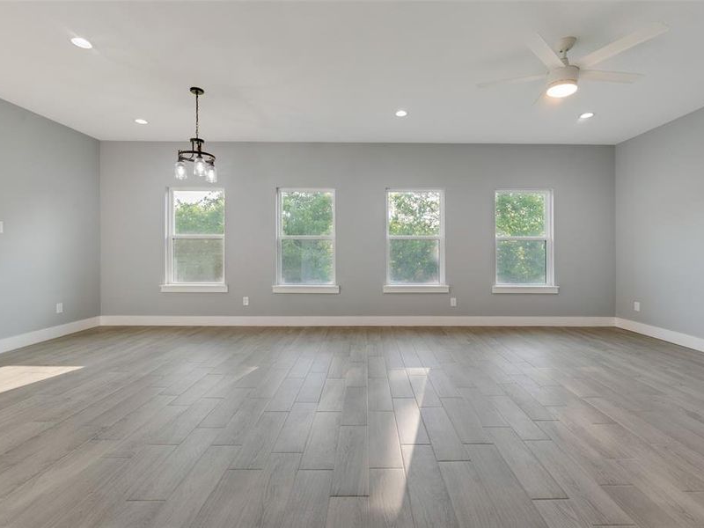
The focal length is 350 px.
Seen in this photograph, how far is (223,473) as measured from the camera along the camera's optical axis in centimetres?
174

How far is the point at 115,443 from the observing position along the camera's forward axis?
6.68 feet

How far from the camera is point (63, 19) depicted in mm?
2675

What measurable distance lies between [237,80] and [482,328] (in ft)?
14.8

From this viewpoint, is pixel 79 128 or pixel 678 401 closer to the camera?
pixel 678 401

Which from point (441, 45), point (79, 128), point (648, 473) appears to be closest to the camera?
point (648, 473)

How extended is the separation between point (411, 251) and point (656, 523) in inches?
171

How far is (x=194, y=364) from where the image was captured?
3513 millimetres

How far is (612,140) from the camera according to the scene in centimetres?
521

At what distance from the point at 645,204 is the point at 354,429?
5.24 m

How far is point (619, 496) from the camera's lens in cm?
154

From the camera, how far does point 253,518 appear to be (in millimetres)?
1422

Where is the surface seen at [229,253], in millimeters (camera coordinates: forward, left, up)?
(5522, 1911, 160)

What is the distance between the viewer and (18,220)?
14.0 feet

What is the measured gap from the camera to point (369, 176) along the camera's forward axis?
5480 mm

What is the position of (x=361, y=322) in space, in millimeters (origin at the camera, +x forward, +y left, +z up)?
(5436, -144, -901)

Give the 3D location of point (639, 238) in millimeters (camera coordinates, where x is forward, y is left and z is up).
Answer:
(4992, -4121, 362)

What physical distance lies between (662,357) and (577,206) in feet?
8.41

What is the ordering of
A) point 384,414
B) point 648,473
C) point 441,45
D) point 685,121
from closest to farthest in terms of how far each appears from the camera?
1. point 648,473
2. point 384,414
3. point 441,45
4. point 685,121

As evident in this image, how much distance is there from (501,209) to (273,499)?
17.0 ft

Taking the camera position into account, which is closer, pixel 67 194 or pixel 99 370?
pixel 99 370

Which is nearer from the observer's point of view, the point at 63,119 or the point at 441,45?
the point at 441,45

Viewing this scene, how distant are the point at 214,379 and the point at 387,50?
3189 mm
